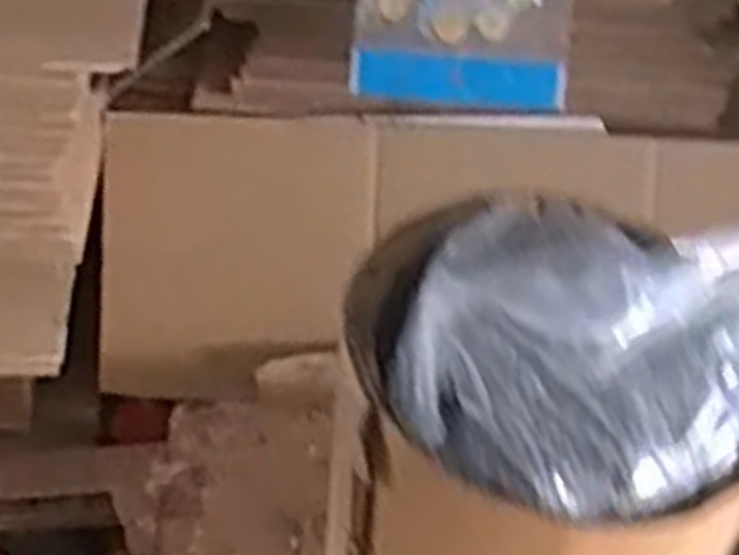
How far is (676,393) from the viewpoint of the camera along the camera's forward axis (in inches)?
14.27

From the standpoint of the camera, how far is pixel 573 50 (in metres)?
0.897

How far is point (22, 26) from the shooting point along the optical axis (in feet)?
2.619

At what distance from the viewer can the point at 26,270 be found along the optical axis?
2.842ft

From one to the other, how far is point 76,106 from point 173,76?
0.134m

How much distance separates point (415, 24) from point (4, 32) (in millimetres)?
258

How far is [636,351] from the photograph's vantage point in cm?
35.8

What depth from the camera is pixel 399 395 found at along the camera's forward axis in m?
0.361

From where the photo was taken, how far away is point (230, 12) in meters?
0.904

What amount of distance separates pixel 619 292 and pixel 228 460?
54.8 centimetres

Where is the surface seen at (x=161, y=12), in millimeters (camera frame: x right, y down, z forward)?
(-140, -178, 882)

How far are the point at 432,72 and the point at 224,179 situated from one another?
186 mm

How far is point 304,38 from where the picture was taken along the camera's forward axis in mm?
904

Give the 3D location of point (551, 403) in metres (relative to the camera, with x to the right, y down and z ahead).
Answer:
(0.049, 0.033, 0.353)

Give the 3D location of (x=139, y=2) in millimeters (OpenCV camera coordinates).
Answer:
(-145, -173, 825)

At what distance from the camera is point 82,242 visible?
2.844 ft

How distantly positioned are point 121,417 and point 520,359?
2.192 feet
